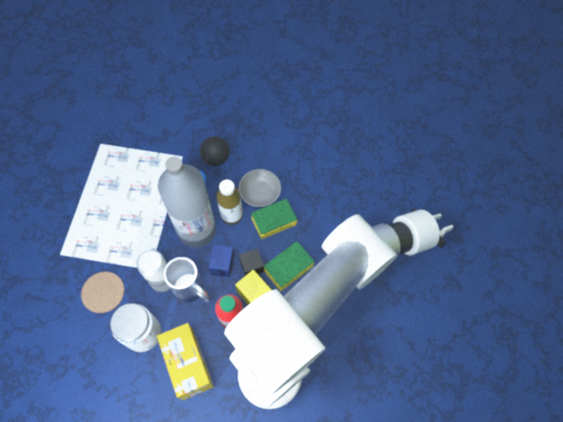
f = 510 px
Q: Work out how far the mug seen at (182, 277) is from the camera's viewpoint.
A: 3.7 feet.
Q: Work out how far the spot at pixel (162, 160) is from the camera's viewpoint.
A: 4.1 feet.
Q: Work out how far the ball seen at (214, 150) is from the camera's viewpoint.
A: 3.9 feet.
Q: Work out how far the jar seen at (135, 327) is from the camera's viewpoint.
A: 3.2 feet.
